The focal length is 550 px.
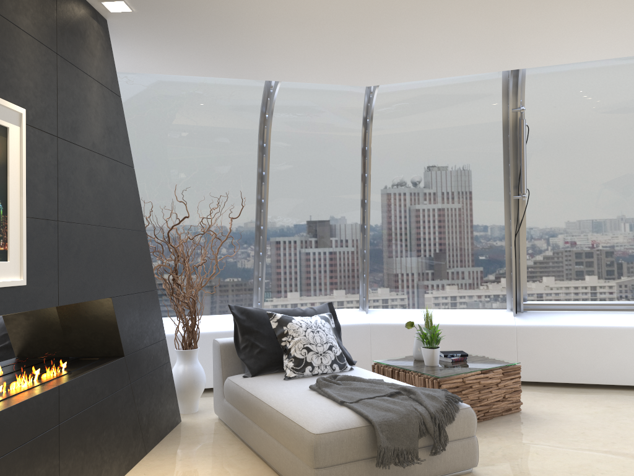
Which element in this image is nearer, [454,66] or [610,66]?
[454,66]

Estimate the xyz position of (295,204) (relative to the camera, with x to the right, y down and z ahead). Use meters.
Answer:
(-0.25, -0.37, 6.15)

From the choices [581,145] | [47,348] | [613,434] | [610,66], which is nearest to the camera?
[47,348]

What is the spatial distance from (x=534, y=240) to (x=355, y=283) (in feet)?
6.79

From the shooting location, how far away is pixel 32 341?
3205mm

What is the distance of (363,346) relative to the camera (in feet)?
20.1

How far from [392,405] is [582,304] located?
3.45 m

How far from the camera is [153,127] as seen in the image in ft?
18.2

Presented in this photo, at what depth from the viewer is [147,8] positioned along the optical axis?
3319 millimetres

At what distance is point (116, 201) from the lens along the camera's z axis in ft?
11.6

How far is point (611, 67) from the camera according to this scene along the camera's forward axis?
5.17 meters

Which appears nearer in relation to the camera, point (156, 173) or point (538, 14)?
point (538, 14)

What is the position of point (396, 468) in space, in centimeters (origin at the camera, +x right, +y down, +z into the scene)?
(46, 134, 319)

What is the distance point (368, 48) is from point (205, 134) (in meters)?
2.29

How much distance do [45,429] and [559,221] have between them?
514cm

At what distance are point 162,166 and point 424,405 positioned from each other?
3.69m

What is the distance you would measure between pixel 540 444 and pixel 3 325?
11.7ft

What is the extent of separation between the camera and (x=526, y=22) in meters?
3.63

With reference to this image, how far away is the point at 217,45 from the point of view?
3910 millimetres

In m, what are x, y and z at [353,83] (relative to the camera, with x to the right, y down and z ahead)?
(0.32, -1.36, 4.83)

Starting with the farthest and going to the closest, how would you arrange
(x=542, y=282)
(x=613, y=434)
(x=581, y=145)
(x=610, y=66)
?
1. (x=542, y=282)
2. (x=581, y=145)
3. (x=610, y=66)
4. (x=613, y=434)

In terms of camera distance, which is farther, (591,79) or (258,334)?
(591,79)

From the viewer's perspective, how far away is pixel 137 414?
12.4 feet
